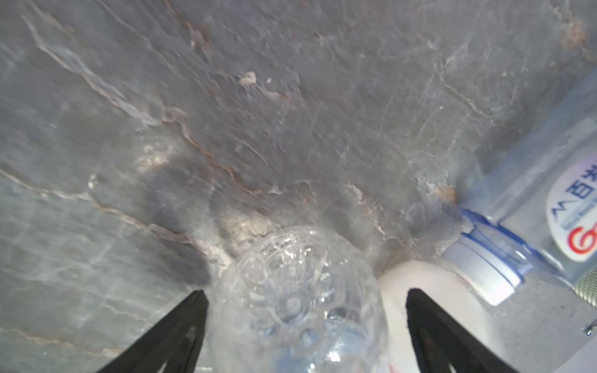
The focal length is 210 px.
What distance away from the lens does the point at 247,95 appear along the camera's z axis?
3.07 inches

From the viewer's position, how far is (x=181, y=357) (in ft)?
0.267

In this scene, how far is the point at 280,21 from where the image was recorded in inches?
2.85

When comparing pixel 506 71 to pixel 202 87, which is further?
pixel 506 71

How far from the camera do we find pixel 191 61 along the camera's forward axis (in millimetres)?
69

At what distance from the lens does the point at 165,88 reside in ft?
0.230

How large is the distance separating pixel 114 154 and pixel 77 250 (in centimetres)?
4.1

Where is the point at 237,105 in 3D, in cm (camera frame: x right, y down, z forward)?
(-2.4, -2.7, 7.8)

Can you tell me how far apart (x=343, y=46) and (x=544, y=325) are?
17.97 inches

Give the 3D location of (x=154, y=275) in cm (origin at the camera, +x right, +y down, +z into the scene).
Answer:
(-6.6, 3.8, 9.4)

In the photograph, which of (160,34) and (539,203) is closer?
(160,34)

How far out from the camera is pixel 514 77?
0.364ft

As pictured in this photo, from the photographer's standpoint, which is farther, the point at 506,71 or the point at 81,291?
the point at 506,71

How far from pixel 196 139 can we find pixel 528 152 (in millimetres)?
170

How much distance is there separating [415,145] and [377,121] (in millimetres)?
28

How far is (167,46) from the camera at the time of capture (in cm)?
6.6

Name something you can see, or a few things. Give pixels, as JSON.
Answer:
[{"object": "blue-labelled bottle", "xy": [291, 310]}]

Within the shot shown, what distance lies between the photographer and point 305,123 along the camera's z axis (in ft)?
0.289
